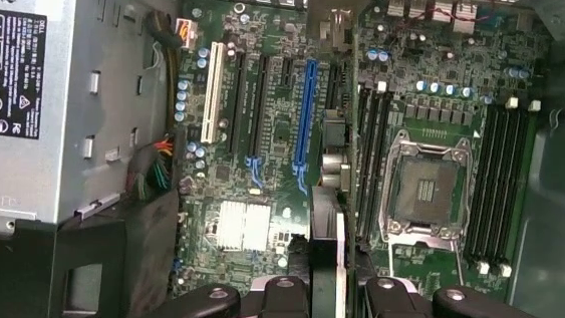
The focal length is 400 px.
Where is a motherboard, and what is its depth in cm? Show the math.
Pixel: (445, 85)
Endpoints: (186, 143), (531, 148)
Size in pixels = √((531 − 186)² + (148 − 143)²) = 345 px
Actual size ≈ 30.8 cm
Depth = focal length × actual size / size in pixels = 400 × 30.8 / 345 = 35.7 cm
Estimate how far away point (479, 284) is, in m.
0.36
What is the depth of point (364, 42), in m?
0.35
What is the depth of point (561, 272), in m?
0.30
